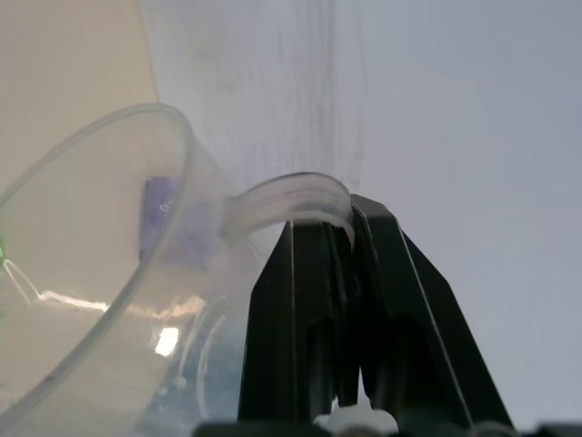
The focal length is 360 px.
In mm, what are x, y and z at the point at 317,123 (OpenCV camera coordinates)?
(41, -141, 543)

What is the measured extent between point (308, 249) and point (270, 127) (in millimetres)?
531

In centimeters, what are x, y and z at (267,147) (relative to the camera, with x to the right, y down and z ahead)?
(-3.8, -11.3, 58.5)

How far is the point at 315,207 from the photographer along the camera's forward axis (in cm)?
7.7

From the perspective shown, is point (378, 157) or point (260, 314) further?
point (378, 157)

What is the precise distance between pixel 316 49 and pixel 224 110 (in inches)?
6.78

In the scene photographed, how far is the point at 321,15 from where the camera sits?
1.600ft

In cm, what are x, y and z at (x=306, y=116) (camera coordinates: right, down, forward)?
(2.5, -15.7, 56.1)

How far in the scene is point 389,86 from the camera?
515 mm

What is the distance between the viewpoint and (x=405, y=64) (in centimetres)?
50.2

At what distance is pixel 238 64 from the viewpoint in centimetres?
54.6

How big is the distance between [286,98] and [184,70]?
6.43 inches

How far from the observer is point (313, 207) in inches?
3.02

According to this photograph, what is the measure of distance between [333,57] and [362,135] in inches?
4.68

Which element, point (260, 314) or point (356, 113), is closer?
point (260, 314)

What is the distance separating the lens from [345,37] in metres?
0.496

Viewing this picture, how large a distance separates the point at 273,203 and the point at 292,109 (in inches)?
20.08

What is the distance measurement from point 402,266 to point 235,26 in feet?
1.818

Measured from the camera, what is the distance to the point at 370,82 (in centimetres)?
51.6

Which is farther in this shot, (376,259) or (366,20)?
(366,20)

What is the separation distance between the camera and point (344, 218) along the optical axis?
7.5 cm
